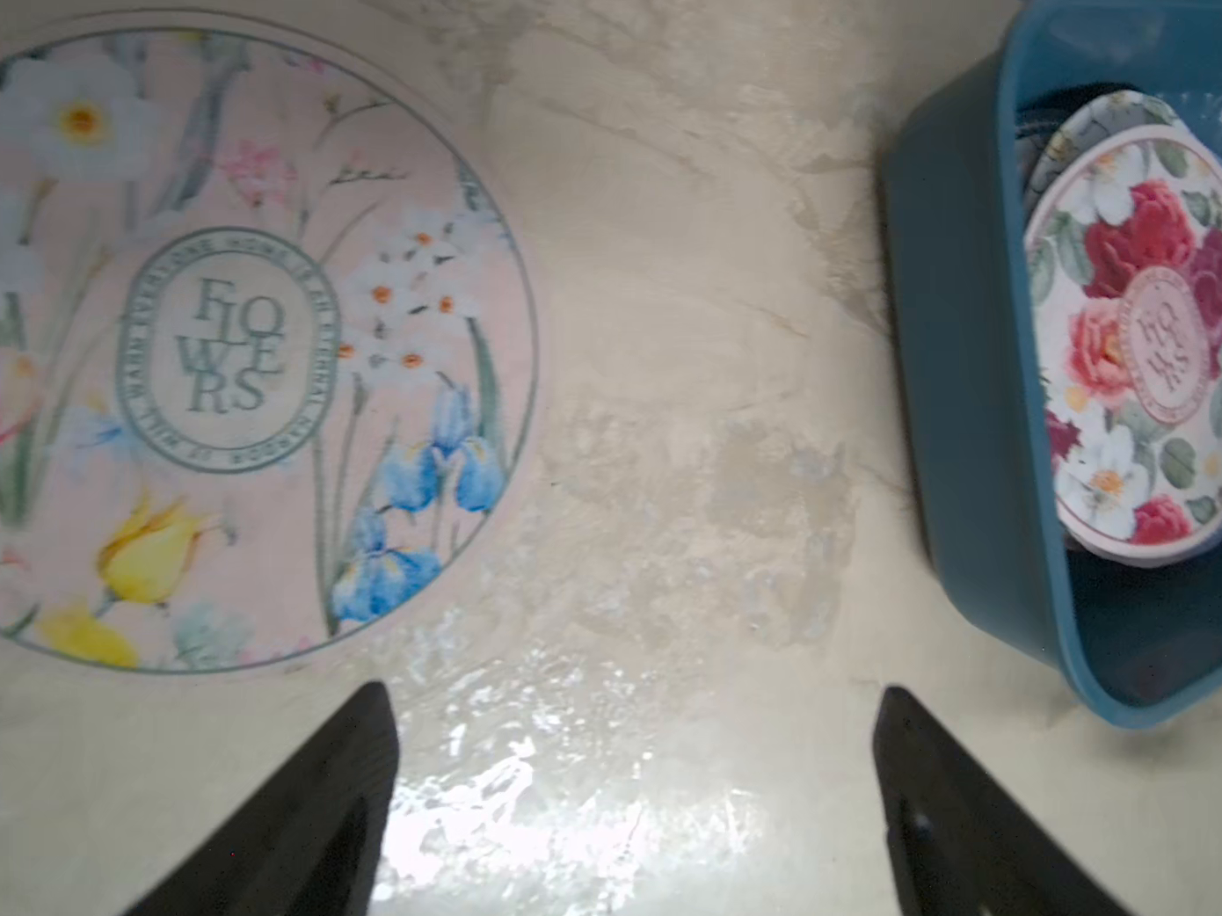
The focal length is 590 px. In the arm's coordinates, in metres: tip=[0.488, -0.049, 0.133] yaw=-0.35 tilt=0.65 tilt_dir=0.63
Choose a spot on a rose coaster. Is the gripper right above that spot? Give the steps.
Rose coaster: pixel (1149, 283)
Spot straight below the gripper: (535, 570)
Offset right in the image ≈ 0.261 m
Offset up in the image ≈ 0.102 m
Image right, in the arm's axes = (cos(yaw), sin(yaw)) = (cos(-0.35), sin(-0.35)) = (0.939, -0.343)
Image up, in the arm's axes = (-sin(yaw), cos(yaw)) = (0.343, 0.939)
Move = offset right × image right + offset up × image up = 0.261 × (0.939, -0.343) + 0.102 × (0.343, 0.939) = (0.280, 0.006) m
New position = tip + move = (0.488, -0.049) + (0.280, 0.006) = (0.768, -0.043) m
Distance to move = √(0.280² + 0.006²) = 0.280 m
Lined up (within 0.02 m)? 0.280 ≥ 0.02, so no
